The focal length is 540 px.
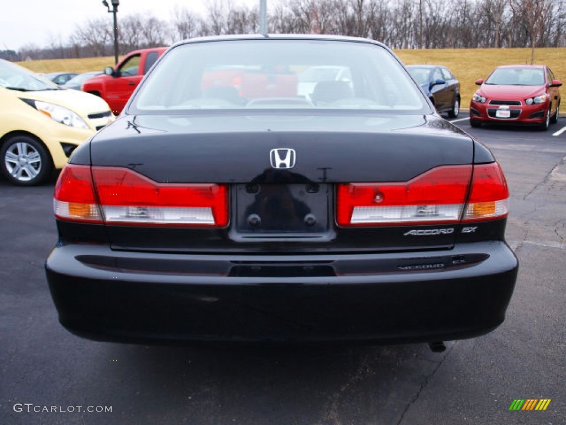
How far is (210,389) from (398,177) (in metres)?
1.25

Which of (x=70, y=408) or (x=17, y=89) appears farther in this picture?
(x=17, y=89)

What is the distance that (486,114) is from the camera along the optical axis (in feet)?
43.7

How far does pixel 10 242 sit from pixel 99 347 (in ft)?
7.50

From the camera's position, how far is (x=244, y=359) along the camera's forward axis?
8.63 ft

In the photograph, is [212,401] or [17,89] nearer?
[212,401]

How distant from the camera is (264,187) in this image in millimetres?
1944

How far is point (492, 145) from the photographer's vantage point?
35.2 ft

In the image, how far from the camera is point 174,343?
2020mm

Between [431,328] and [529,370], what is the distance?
35.1 inches

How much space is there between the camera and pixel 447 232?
2.03m

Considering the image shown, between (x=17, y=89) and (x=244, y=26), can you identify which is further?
(x=244, y=26)

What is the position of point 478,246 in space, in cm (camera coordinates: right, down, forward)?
(76, 13, 207)

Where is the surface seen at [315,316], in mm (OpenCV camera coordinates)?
(119, 374, 1932)

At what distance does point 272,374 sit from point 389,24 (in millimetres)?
73123

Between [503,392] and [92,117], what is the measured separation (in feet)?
20.2

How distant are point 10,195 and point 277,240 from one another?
5.45 m

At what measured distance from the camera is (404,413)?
220 centimetres

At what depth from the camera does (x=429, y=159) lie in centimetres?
199

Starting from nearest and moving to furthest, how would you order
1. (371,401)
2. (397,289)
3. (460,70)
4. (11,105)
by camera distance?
1. (397,289)
2. (371,401)
3. (11,105)
4. (460,70)

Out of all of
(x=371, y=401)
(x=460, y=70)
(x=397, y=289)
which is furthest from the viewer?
(x=460, y=70)

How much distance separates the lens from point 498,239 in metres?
2.14

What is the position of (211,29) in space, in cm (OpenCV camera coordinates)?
(-1049, -2676, 7838)
